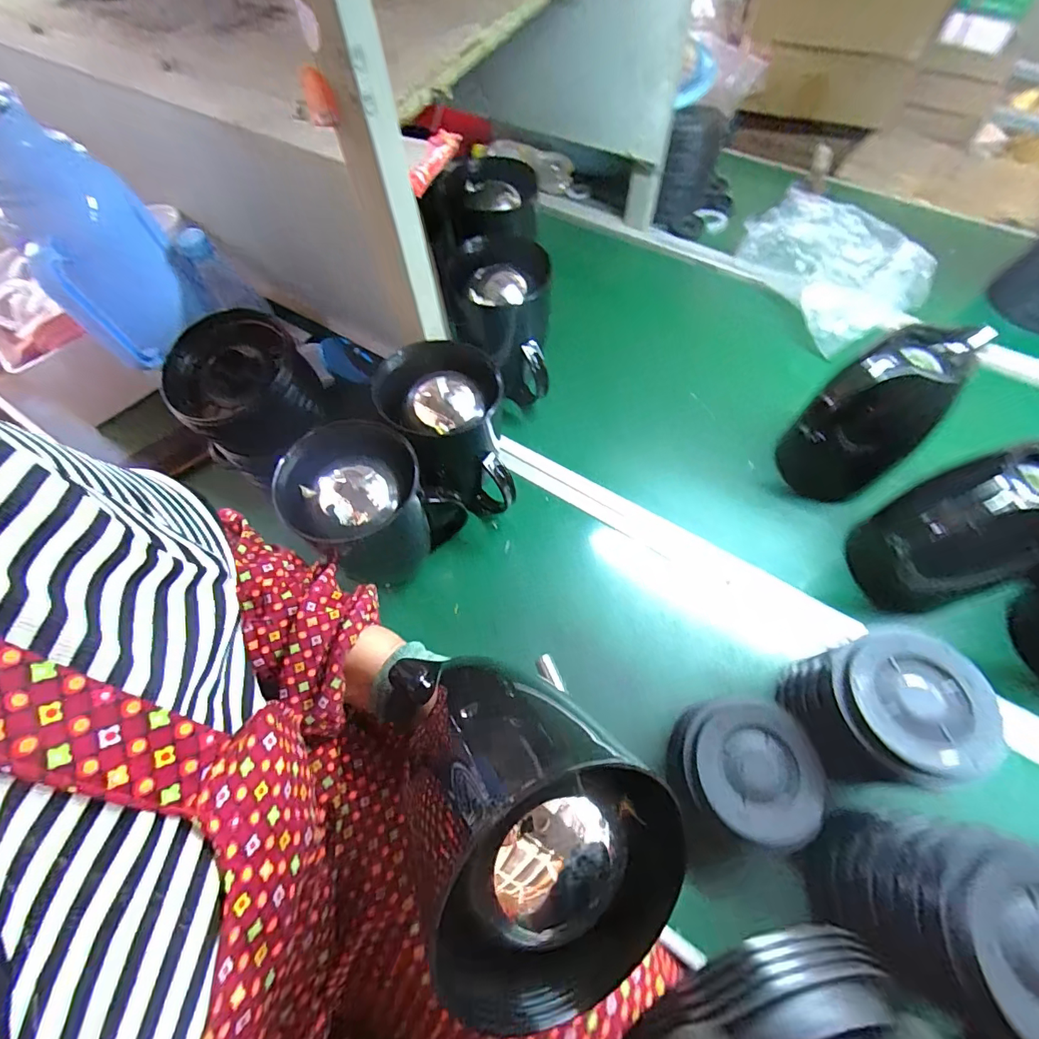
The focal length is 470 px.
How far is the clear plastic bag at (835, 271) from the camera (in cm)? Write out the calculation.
Edge pixels: (780, 201), (897, 326)
Actual span ≈ 27.6 cm
Span in the image = sqrt((897 - 780)^2 + (326 - 201)^2) = 171 px
Depth = focal length * actual span / span in the image = 470 * 27.6 / 171 = 75.9 cm
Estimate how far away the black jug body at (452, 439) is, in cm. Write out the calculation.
Edge pixels: (467, 345), (467, 511)
Actual span ≈ 19.5 cm
Span in the image = 511 - 345 = 166 px
Depth = focal length * actual span / span in the image = 470 * 19.5 / 166 = 55.2 cm
